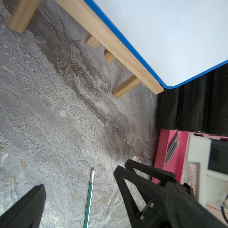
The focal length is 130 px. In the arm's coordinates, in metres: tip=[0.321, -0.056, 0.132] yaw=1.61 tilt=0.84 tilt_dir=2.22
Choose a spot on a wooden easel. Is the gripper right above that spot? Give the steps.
Wooden easel: at (109, 39)
Going straight down, the gripper lands at: (49, 151)
Gap right in the picture ~ 0.032 m
Gap up in the picture ~ 0.125 m
Picture right, in the arm's axes = (cos(yaw), sin(yaw)) = (cos(1.61), sin(1.61)) = (-0.039, 0.999)
Picture up, in the arm's axes = (-sin(yaw), cos(yaw)) = (-0.999, -0.039)
Move = gap right * picture right + gap up * picture up = 0.032 * (-0.039, 0.999) + 0.125 * (-0.999, -0.039) = (-0.126, 0.027) m
Goal = tip + move = (0.321, -0.056) + (-0.126, 0.027) = (0.195, -0.029) m
Distance to move = sqrt((-0.126)**2 + 0.027**2) = 0.129 m
Lined up (within 0.02 m)? 0.129 >= 0.02, so no
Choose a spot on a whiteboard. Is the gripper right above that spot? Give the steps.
Whiteboard: at (182, 35)
Going straight down, the gripper lands at: (49, 151)
Gap right in the picture ~ 0.095 m
Gap up in the picture ~ 0.130 m
Picture right, in the arm's axes = (cos(yaw), sin(yaw)) = (cos(1.61), sin(1.61)) = (-0.039, 0.999)
Picture up, in the arm's axes = (-sin(yaw), cos(yaw)) = (-0.999, -0.039)
Move = gap right * picture right + gap up * picture up = 0.095 * (-0.039, 0.999) + 0.130 * (-0.999, -0.039) = (-0.134, 0.090) m
Goal = tip + move = (0.321, -0.056) + (-0.134, 0.090) = (0.187, 0.034) m
Distance to move = sqrt((-0.134)**2 + 0.090**2) = 0.161 m
Lined up (within 0.02 m)? 0.161 >= 0.02, so no
